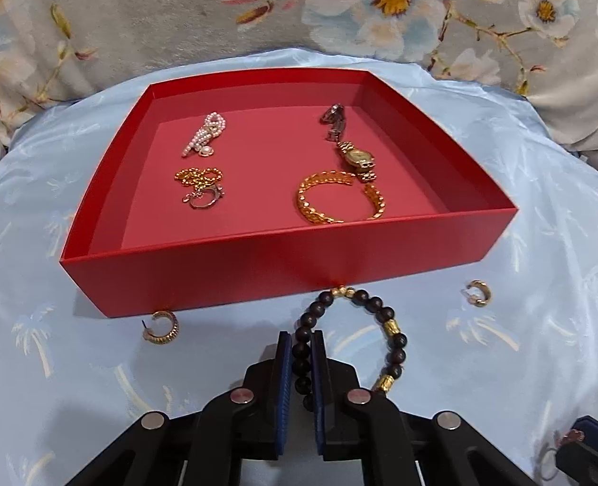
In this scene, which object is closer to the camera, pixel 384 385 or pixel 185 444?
pixel 185 444

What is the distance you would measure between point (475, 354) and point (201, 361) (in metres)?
0.140

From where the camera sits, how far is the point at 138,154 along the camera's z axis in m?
0.206

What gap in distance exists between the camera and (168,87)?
25.0cm

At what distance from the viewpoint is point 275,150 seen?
239 millimetres

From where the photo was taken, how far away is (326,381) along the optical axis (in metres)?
0.082

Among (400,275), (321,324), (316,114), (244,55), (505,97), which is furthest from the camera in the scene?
(505,97)

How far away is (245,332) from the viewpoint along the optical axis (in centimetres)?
13.1

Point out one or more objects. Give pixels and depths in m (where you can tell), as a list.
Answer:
- dark beaded bracelet (388, 327)
- floral blanket (348, 13)
- red box (281, 269): 0.127 m
- watch (359, 157): 0.217 m
- gold bangle (338, 198)
- gold chain (198, 176)

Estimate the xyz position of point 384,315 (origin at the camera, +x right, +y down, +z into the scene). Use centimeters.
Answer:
(4.2, 3.5, 13.7)

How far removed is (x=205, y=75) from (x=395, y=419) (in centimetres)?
31.4

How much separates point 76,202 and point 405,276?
0.256 metres

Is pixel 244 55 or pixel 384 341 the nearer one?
pixel 384 341

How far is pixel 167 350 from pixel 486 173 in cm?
21.3

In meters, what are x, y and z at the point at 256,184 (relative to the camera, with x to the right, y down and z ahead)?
(-0.031, -0.042, 0.206)

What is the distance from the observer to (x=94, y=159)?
0.766 feet

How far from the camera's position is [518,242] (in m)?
0.187

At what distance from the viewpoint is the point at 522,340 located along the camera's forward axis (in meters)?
0.132
